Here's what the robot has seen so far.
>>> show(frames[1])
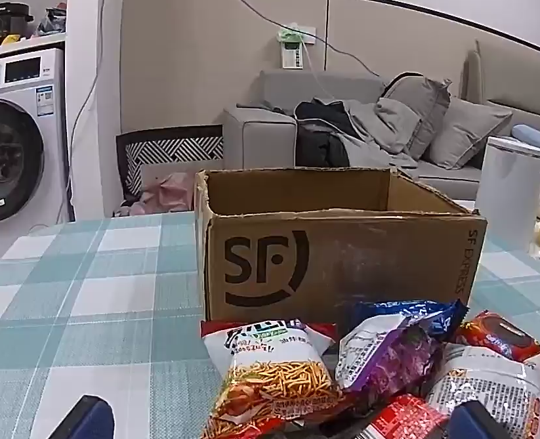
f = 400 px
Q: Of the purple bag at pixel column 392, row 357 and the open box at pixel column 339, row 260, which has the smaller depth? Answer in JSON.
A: {"estimate": "purple bag"}
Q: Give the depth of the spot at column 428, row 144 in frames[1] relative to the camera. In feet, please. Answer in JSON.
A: {"estimate_ft": 7.1}
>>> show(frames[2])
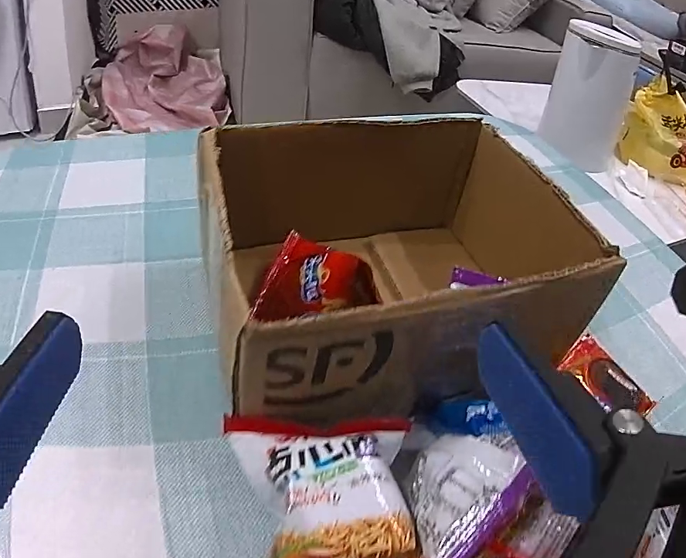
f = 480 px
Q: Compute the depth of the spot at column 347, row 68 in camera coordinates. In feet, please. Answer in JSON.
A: {"estimate_ft": 4.7}
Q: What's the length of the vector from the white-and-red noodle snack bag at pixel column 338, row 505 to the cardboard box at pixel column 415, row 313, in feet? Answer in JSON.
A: {"estimate_ft": 0.3}
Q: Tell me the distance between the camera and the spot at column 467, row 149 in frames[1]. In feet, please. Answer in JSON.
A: {"estimate_ft": 6.9}
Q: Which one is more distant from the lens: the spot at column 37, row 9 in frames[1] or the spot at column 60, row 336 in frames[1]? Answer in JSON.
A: {"estimate": "spot at column 37, row 9 in frames[1]"}
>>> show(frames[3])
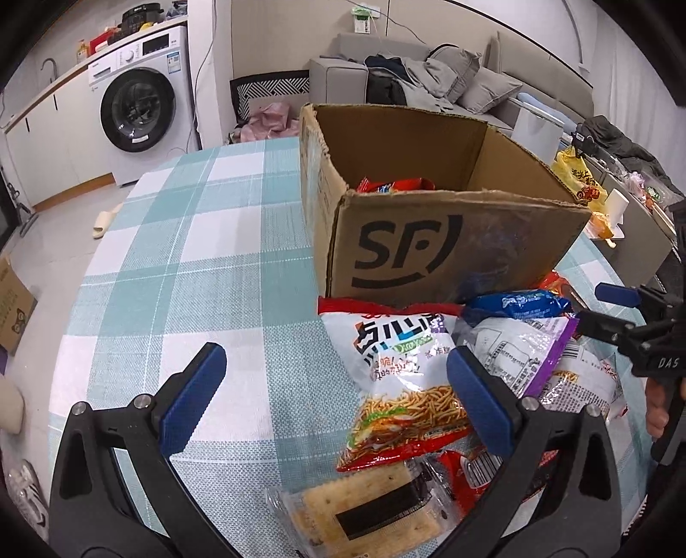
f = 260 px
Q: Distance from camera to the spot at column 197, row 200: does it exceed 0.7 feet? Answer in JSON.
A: {"estimate": true}
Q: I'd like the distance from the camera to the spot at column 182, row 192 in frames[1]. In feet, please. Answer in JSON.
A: {"estimate_ft": 7.7}
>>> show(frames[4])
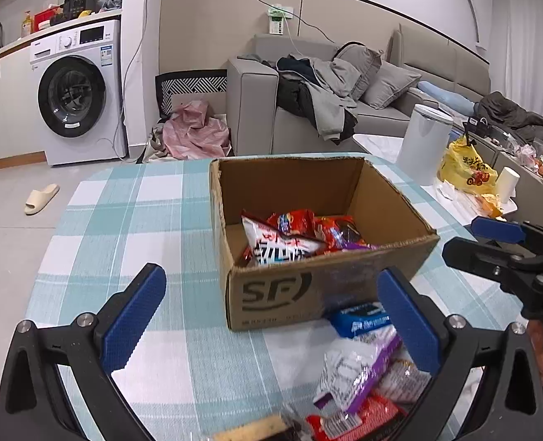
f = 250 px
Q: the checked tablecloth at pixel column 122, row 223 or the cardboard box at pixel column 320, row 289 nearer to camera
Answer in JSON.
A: {"estimate": "cardboard box"}
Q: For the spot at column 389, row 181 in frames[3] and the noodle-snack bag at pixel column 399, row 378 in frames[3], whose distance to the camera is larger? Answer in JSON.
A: {"estimate": "spot at column 389, row 181 in frames[3]"}
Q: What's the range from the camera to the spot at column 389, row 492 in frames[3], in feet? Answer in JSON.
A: {"estimate_ft": 0.4}
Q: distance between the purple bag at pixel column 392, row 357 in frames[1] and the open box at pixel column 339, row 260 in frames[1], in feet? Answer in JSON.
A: {"estimate_ft": 0.3}
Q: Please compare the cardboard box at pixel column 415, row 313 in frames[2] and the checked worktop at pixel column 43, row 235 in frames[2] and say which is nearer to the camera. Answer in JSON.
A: {"estimate": "cardboard box"}
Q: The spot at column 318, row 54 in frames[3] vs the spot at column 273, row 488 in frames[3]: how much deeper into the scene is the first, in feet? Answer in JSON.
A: {"estimate_ft": 5.0}
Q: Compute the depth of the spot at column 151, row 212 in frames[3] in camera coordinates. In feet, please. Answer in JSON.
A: {"estimate_ft": 1.0}
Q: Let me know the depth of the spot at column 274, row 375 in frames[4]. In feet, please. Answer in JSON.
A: {"estimate_ft": 0.8}
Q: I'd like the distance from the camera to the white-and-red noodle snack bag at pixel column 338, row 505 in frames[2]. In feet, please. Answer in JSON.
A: {"estimate_ft": 0.7}
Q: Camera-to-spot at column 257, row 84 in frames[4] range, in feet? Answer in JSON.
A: {"estimate_ft": 4.0}
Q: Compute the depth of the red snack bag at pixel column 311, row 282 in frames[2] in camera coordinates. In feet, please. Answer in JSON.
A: {"estimate_ft": 1.0}
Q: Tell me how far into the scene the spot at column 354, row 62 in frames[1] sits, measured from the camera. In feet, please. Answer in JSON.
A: {"estimate_ft": 8.4}
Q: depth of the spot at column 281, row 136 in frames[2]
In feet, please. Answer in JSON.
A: {"estimate_ft": 1.1}
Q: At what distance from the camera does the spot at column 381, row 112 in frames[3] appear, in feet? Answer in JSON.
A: {"estimate_ft": 0.8}
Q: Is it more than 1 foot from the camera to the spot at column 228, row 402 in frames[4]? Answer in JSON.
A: {"estimate": false}
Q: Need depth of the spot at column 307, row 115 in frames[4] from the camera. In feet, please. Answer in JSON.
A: {"estimate_ft": 4.7}
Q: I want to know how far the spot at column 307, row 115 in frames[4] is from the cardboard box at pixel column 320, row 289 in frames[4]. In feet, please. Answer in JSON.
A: {"estimate_ft": 4.6}
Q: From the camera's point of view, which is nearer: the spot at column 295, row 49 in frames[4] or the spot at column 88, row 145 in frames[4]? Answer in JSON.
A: {"estimate": "spot at column 88, row 145 in frames[4]"}
